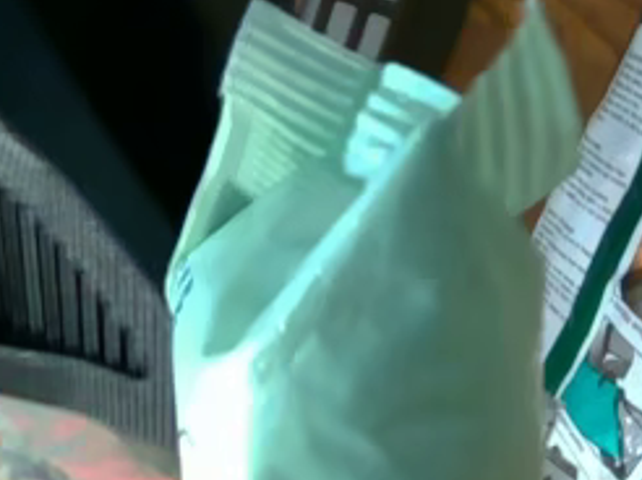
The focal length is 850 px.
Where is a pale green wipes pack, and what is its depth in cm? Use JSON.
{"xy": [356, 280], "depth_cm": 6.2}
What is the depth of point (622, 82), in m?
0.328
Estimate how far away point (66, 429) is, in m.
1.083
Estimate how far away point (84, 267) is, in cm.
10.2
